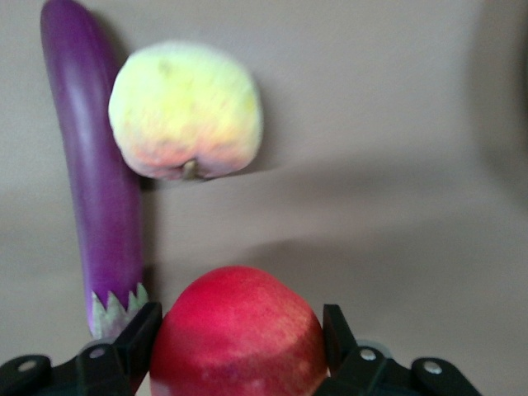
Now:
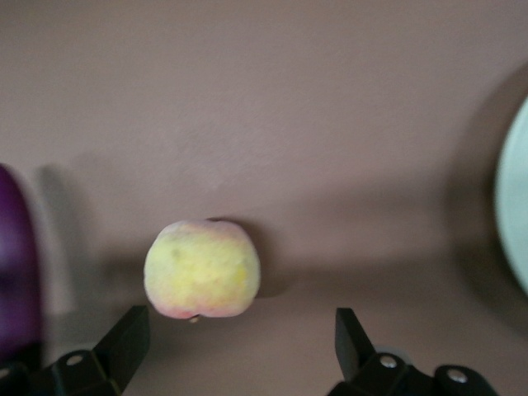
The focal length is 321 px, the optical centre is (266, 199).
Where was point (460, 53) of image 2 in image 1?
out of view
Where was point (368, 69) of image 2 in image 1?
out of view
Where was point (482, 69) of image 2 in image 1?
out of view
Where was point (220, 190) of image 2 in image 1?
[209, 34]
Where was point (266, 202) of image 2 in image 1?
[267, 50]
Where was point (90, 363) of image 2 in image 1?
on the gripper
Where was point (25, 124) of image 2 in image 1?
out of view
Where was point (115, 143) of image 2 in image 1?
out of view
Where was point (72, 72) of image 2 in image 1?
out of view
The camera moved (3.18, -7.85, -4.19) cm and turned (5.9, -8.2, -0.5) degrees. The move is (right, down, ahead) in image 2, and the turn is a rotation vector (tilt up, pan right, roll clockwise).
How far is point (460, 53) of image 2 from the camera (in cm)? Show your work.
Match in image 1: out of view, so can't triangulate
Depth ≈ 22.2 cm
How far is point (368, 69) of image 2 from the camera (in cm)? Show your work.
Match in image 1: out of view, so can't triangulate
Depth ≈ 23.5 cm
